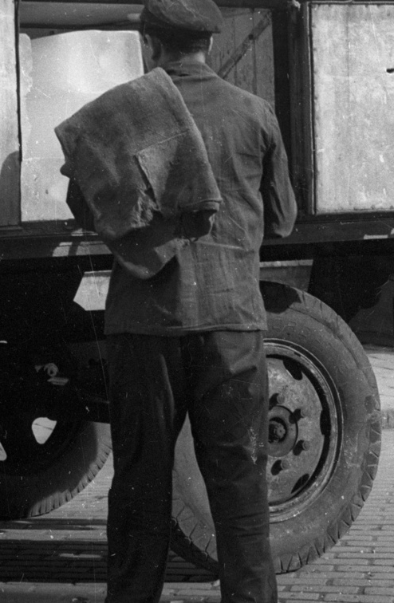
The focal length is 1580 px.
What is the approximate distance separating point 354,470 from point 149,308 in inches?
57.9

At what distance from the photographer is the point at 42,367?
6.27 metres

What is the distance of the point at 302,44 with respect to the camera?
5647 mm

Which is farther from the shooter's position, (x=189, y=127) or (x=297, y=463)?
(x=297, y=463)

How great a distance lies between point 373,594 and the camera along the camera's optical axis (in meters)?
5.40

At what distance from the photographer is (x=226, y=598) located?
4618 mm

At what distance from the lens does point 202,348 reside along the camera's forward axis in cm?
462

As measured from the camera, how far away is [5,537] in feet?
21.3

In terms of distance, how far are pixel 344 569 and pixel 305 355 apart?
81cm

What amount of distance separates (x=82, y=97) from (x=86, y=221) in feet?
3.71

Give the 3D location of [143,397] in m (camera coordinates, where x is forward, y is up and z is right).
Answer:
(4.61, -0.28, -0.15)

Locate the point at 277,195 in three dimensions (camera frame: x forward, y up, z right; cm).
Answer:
(485, 33, 24)

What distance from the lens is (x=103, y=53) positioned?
579 centimetres

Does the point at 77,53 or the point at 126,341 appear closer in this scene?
the point at 126,341

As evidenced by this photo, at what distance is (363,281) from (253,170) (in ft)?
5.46

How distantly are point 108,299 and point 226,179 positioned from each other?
502mm

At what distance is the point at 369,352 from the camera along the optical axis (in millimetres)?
13100

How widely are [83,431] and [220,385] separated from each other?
7.35ft

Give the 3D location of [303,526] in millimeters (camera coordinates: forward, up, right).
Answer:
(5604, -793, 374)

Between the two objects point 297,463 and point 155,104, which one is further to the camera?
point 297,463

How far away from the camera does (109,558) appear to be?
4.72 meters
